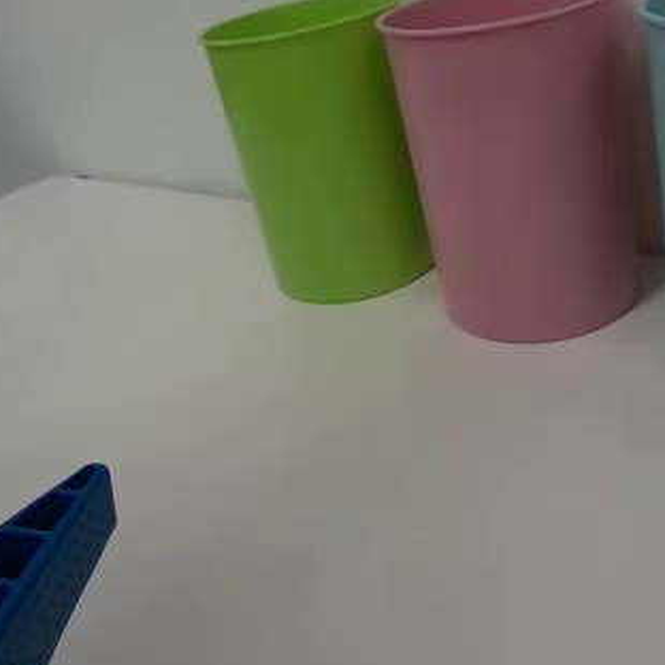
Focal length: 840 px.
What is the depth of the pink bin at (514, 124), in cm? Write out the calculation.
Actual size ≈ 14.0 cm
Edges: (417, 175), (626, 147)
Size in the image = √((626 − 417)² + (175 − 147)²) = 211 px
Distance = focal length × actual size / size in the image = 840 × 14.0 / 211 = 55.7 cm
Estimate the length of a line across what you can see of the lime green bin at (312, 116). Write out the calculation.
Actual size ≈ 26.6 cm
Edges: (297, 3), (349, 299)
Size in the image = √((349 − 297)² + (299 − 3)²) = 301 px
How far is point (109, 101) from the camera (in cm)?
102.7
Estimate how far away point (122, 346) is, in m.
0.688
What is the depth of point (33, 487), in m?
0.533
